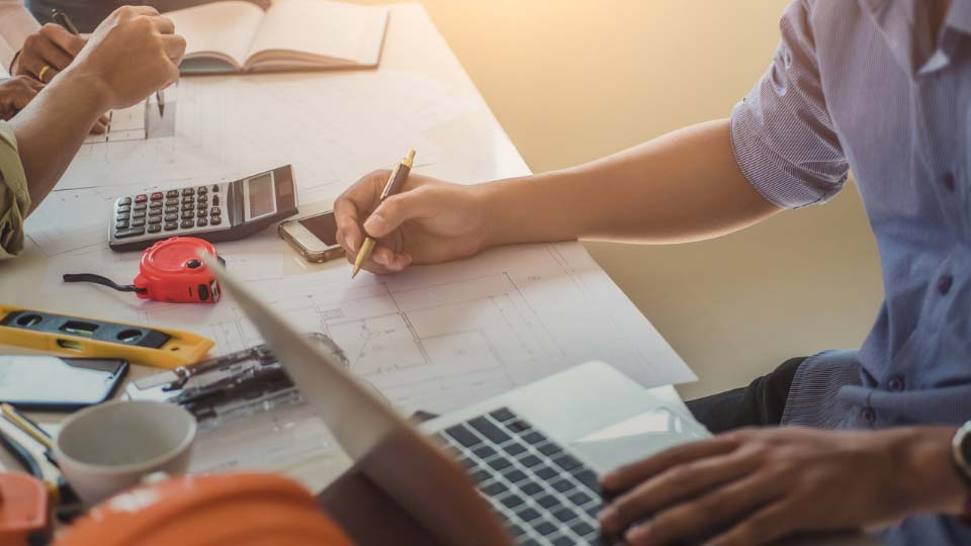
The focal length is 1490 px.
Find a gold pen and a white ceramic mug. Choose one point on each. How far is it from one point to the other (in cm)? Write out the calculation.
Gold pen: pixel (385, 194), depth ≈ 126.2 cm
White ceramic mug: pixel (122, 446), depth ≈ 93.7 cm
Difference in the image plane ≈ 22.6 cm
Depth difference = 126.2 - 93.7 = 32.5 cm
Straight-line distance = √(difference in the image plane² + depth difference²) = √(22.6² + 32.5²) = 39.6 cm
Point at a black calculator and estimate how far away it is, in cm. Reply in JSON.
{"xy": [203, 211], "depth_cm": 129.2}
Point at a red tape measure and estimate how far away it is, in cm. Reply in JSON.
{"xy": [169, 273], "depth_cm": 117.6}
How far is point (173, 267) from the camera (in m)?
1.192
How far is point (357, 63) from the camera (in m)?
1.669
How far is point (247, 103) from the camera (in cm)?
157.7
